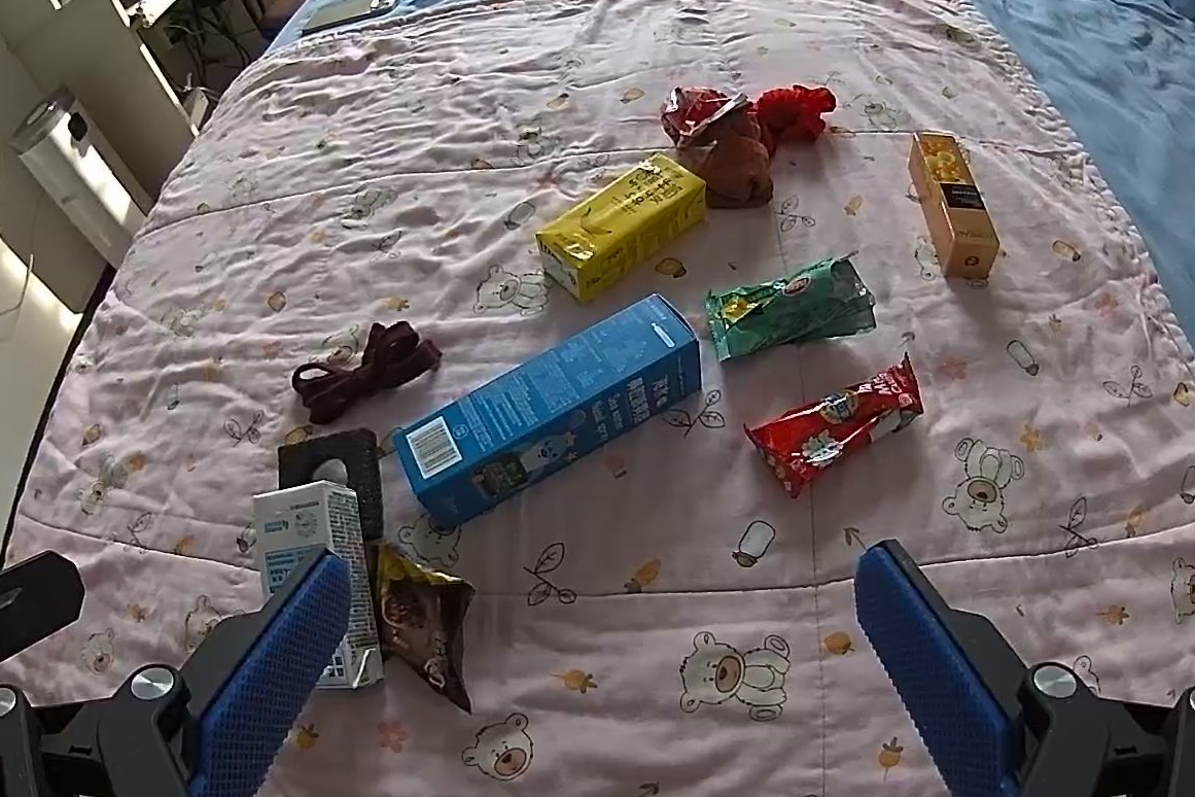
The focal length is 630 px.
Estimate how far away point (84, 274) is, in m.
1.236
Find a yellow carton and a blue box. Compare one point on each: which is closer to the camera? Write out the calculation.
Yellow carton: pixel (657, 200), depth ≈ 42.6 cm
Blue box: pixel (520, 427), depth ≈ 33.1 cm
Depths: 33.1 < 42.6
Closer to the camera: blue box
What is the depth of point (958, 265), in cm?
38.1
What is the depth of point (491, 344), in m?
0.421
